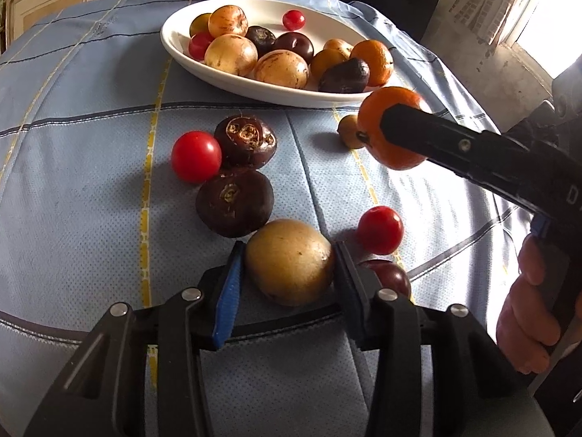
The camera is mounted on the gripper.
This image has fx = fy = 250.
<question>Could you tell me the width of the tan round fruit at (288,258)?
A: 4.2 centimetres
B: 2.2 centimetres</question>
<answer>A</answer>
<question>Tell me the distance between the red tomato at (196,156) and the tan round fruit at (288,258).
A: 11.2 centimetres
B: 7.2 centimetres</question>
<answer>B</answer>
<question>For the red tomato at (196,156) and the white bowl at (266,12), which is farther from the camera?
A: the red tomato
B: the white bowl</question>
<answer>B</answer>
